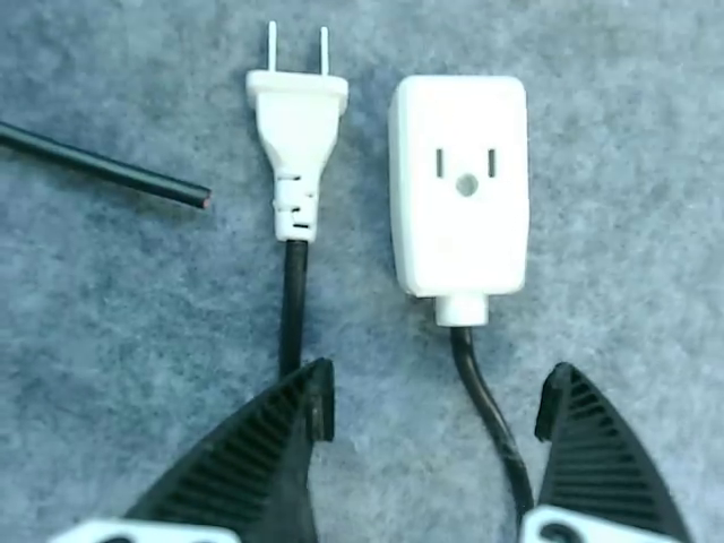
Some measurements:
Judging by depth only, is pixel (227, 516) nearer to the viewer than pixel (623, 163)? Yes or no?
yes
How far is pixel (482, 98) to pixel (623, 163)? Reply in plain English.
They're about 51 mm apart.
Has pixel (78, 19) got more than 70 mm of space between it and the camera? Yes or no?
yes
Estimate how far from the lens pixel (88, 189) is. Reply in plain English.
Its depth is about 121 mm.
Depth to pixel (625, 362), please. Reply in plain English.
Roughly 134 mm.
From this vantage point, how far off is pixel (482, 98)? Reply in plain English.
It's about 113 mm away.
